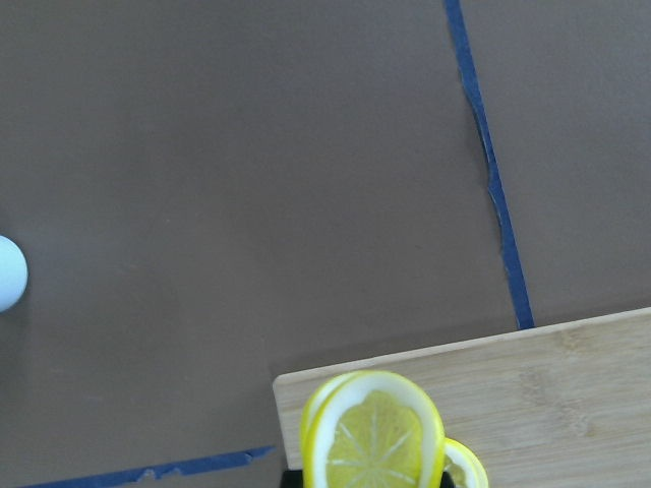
Prompt: Camera-to-lemon at 374,439 range, in centimetres? Answer in JSON.
Response: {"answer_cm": 13.7}

